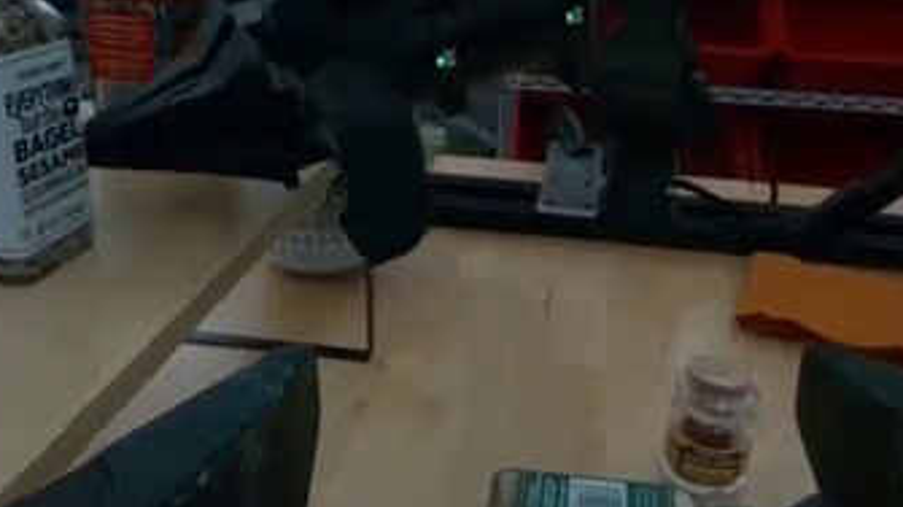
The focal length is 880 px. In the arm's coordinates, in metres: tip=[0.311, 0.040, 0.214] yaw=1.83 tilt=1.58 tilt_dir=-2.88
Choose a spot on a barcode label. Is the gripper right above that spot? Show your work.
Barcode label: pixel (594, 494)
Spot straight below the gripper: below the picture
Gap right in the picture: about 0.042 m
Gap up in the picture: about 0.202 m
Picture right, in the arm's axes = (cos(yaw), sin(yaw)) = (cos(1.83), sin(1.83)) = (-0.256, 0.967)
Picture up, in the arm's axes = (-sin(yaw), cos(yaw)) = (-0.967, -0.256)
Move = gap right * picture right + gap up * picture up = 0.042 * (-0.256, 0.967) + 0.202 * (-0.967, -0.256) = (-0.206, -0.011) m
Goal = tip + move = (0.311, 0.040) + (-0.206, -0.011) = (0.105, 0.029) m
Distance to move = sqrt((-0.206)^2 + (-0.011)^2) = 0.206 m
Lined up (within 0.02 m)? 0.206 >= 0.02, so no
